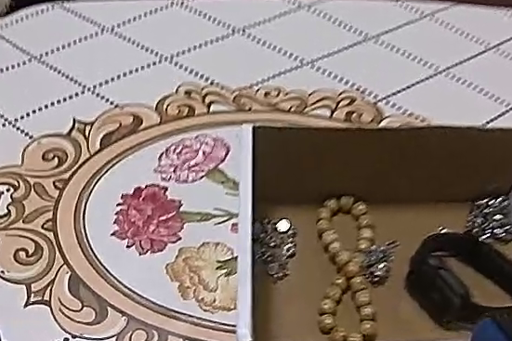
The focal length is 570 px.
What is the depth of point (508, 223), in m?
0.329
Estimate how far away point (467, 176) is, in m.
0.326
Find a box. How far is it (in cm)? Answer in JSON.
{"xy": [420, 180], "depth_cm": 33.0}
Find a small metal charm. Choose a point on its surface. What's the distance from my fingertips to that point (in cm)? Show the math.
Where the fingertips would meet: at (231, 296), depth ≈ 13.1 cm
Small metal charm: at (275, 243), depth ≈ 33.0 cm
Ahead = object depth - fingertip depth = 33.0 - 13.1 = 19.9 cm
Right of the fingertips ≈ 2.5 cm
Down from the fingertips ≈ 2.1 cm
Straight-line distance = √(ahead² + right² + down²) = √(19.9² + 2.5² + 2.1²) = 20.2 cm
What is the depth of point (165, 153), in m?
0.375
